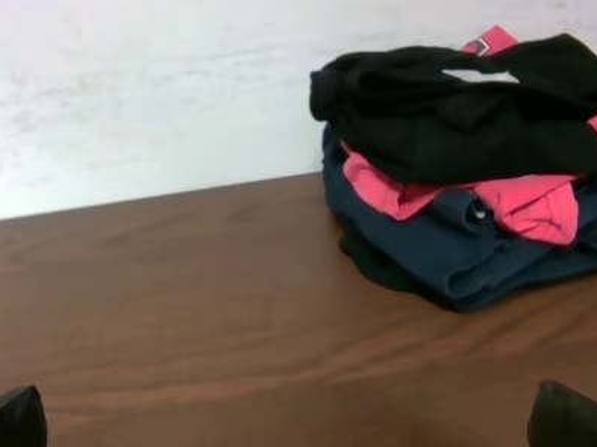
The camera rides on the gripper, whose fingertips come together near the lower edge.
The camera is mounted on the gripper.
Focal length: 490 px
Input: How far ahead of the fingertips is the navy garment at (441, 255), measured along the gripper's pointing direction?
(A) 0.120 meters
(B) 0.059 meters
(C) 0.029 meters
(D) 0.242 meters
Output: D
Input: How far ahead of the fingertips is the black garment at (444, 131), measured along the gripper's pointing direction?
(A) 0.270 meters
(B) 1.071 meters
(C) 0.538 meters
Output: A
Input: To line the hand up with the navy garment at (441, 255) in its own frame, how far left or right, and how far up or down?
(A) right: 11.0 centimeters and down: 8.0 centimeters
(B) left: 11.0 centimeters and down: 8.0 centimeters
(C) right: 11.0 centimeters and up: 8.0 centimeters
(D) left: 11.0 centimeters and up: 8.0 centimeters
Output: A
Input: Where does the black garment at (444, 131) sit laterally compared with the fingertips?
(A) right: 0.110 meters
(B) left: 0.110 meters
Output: A
